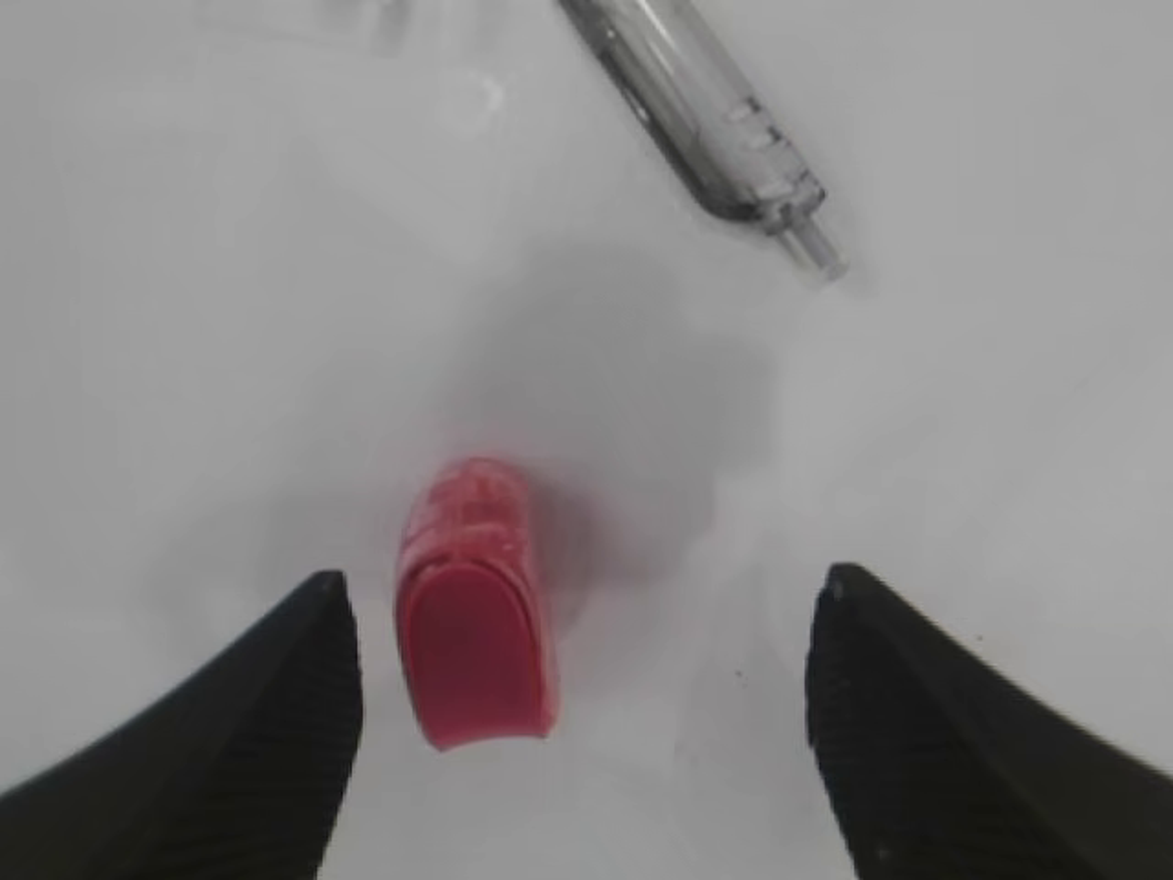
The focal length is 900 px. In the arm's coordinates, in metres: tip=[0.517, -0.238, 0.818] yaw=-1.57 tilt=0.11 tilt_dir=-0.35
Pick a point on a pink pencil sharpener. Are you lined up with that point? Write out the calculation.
Pink pencil sharpener: pixel (477, 605)
Going straight down, the gripper lands at: (570, 499)
Offset right in the picture ≈ -0.014 m
Offset up in the picture ≈ 0.000 m
Picture right, in the arm's axes = (cos(yaw), sin(yaw)) = (cos(-1.57), sin(-1.57)) = (0.001, -1.000)
Picture up, in the arm's axes = (-sin(yaw), cos(yaw)) = (1.000, 0.001)
Move = offset right × picture right + offset up × picture up = -0.014 × (0.001, -1.000) + 0.000 × (1.000, 0.001) = (0.000, 0.014) m
Goal = tip + move = (0.517, -0.238) + (0.000, 0.014) = (0.517, -0.224) m
Length of the move = √(0.000² + 0.014²) = 0.014 m
Lined up (within 0.02 m)? 0.014 < 0.02, so yes
